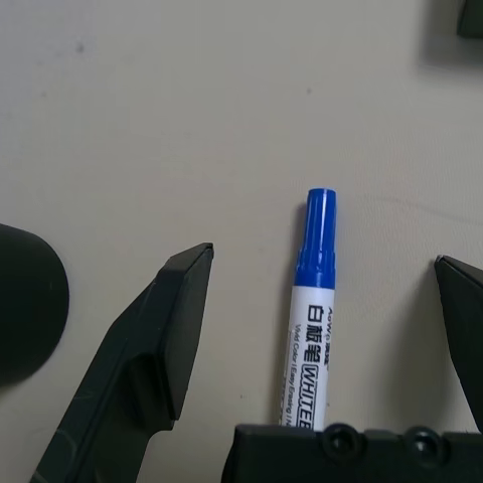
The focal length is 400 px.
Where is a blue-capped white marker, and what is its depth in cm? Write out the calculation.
Location: (304, 396)
Edges: (291, 307), (332, 310)
Size in pixels = sqrt((332 - 291)^2 + (310 - 307)^2) = 41 px
True size ≈ 1.3 cm
Depth = focal length * true size / size in pixels = 400 * 1.3 / 41 = 12.7 cm
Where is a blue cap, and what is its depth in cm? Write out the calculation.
Location: (315, 262)
Edges: (314, 285), (316, 188)
Size in pixels = sqrt((316 - 314)^2 + (285 - 188)^2) = 97 px
True size ≈ 3.3 cm
Depth = focal length * true size / size in pixels = 400 * 3.3 / 97 = 13.6 cm
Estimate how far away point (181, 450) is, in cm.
14.4
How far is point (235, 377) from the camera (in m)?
0.143
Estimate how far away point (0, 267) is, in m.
0.125
